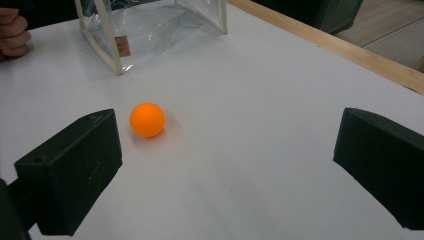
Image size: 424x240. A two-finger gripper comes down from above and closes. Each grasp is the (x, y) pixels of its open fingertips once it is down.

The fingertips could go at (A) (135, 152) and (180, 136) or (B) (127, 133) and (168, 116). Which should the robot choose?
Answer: B

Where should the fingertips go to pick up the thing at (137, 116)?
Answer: [[119, 147], [174, 109]]

